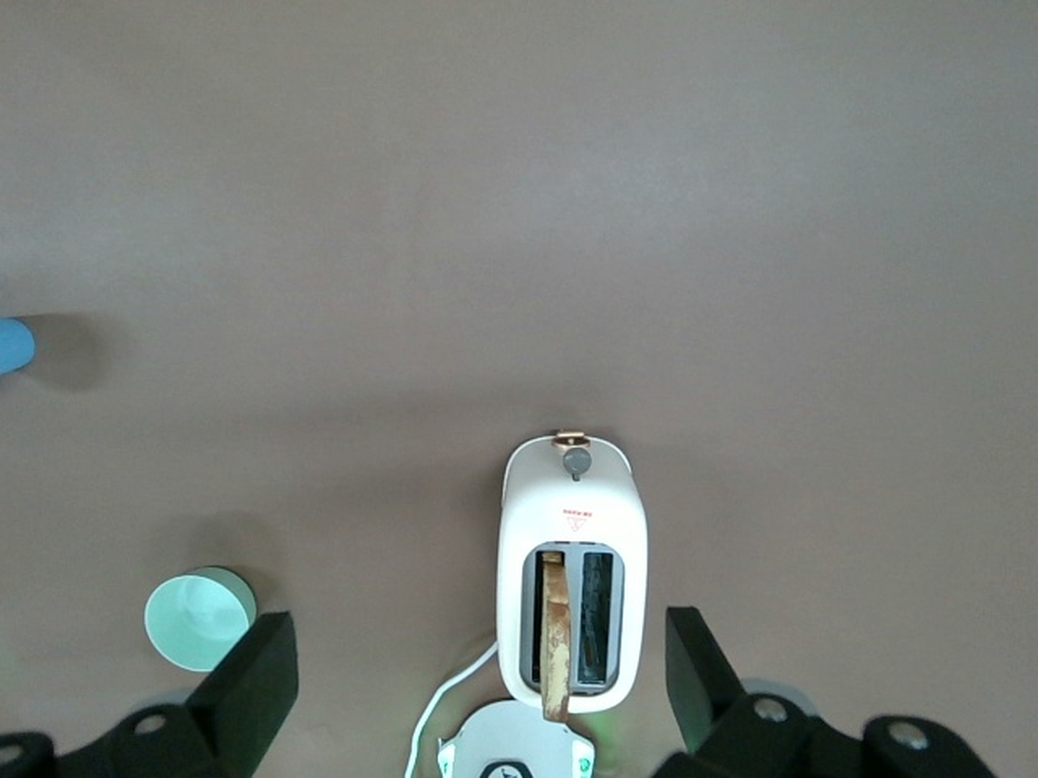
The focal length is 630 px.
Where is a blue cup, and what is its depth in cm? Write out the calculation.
Position in the image: (17, 339)
Edges: (17, 321), (17, 368)
Apparent span = 368 - 321 = 47 px
Physical span ≈ 5.1 cm
Depth = focal length × physical span / apparent span = 630 × 5.1 / 47 = 68.4 cm
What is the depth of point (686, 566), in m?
0.71
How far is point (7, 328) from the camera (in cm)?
66.3
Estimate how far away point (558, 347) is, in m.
0.67
